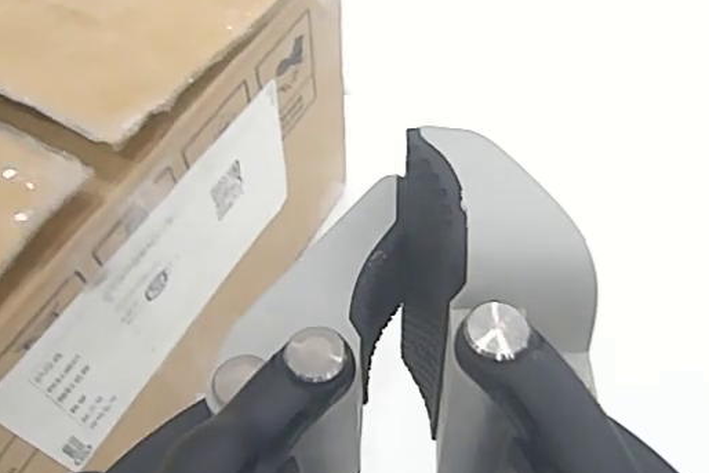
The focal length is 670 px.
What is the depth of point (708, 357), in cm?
31.9
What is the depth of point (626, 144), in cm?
39.1
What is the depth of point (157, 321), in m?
0.224
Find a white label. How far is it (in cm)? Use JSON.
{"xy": [86, 370], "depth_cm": 19.8}
